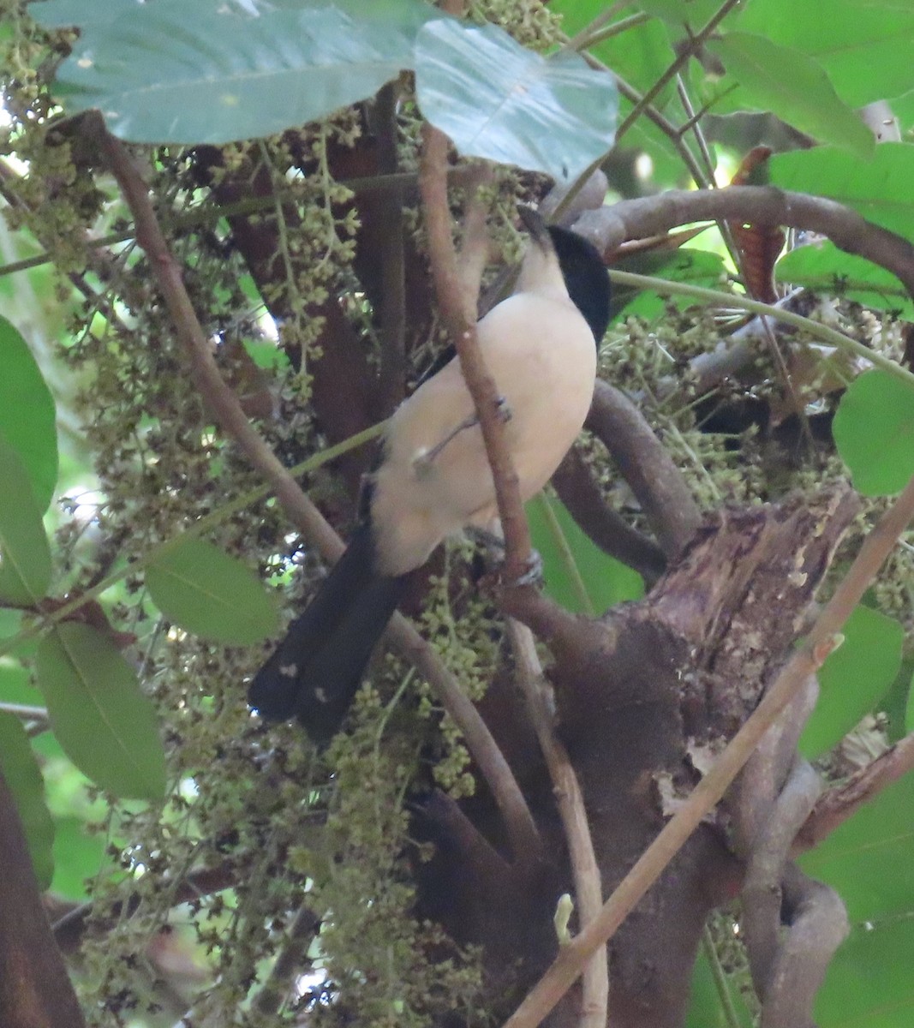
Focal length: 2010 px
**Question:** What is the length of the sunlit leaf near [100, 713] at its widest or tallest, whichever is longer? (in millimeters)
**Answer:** approximately 60 millimeters

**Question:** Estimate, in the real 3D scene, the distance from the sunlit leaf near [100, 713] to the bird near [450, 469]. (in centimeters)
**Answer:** approximately 19.4 centimeters

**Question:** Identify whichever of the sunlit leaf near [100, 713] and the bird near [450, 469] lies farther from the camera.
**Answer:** the bird

